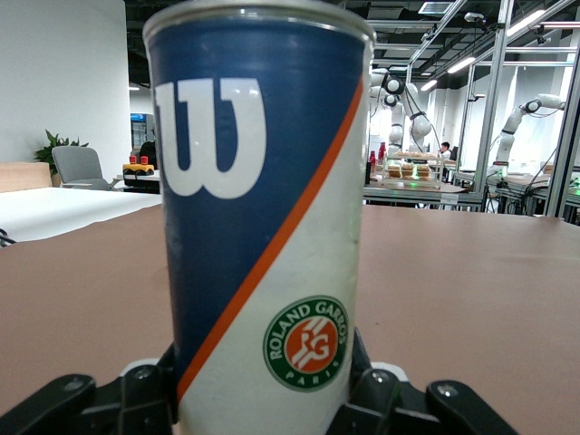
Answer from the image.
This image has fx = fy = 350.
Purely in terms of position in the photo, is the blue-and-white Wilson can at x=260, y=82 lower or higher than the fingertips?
Higher.
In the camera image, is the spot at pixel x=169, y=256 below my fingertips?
No.
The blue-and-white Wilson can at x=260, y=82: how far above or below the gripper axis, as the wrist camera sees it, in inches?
Up 4.0 in.
